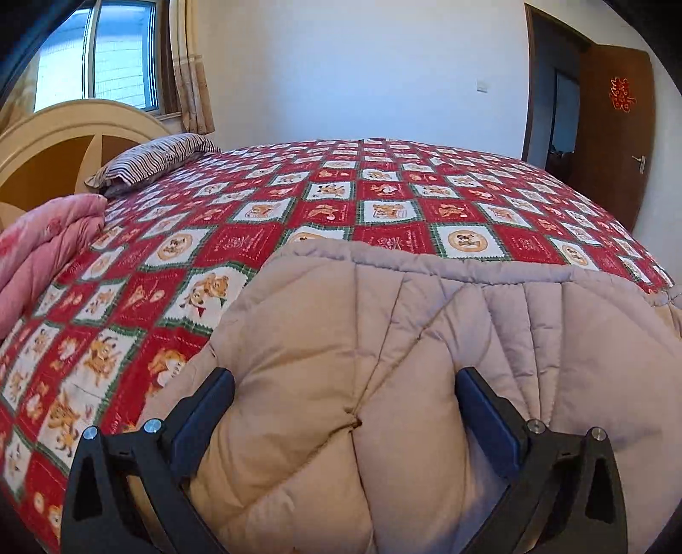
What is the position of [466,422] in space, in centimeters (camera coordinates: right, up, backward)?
(4.8, -5.1, -8.6)

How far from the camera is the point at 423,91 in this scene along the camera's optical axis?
142.7cm

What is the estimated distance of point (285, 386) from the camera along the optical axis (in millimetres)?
95

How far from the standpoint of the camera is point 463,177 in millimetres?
534

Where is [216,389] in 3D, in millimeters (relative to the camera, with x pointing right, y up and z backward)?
(-49, -37, -88)

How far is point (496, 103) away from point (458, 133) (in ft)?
1.501

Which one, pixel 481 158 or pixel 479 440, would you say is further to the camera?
pixel 481 158

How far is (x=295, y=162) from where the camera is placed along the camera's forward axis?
0.655 m

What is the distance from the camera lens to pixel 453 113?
1510 mm

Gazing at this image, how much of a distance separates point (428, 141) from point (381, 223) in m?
1.799

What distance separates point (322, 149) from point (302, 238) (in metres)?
0.664

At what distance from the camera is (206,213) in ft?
1.253

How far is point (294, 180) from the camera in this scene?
19.95 inches

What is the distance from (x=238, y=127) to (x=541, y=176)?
1955mm

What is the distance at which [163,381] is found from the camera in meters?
0.156

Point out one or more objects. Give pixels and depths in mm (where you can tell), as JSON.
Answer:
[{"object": "headboard", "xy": [64, 141]}, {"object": "folded pink quilt", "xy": [39, 252]}, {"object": "bed", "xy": [384, 200], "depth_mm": 400}, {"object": "striped pillow", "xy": [158, 156], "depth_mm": 748}, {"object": "puffy beige quilted garment", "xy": [426, 362]}]

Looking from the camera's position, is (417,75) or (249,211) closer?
(249,211)

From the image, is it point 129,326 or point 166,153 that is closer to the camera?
point 129,326
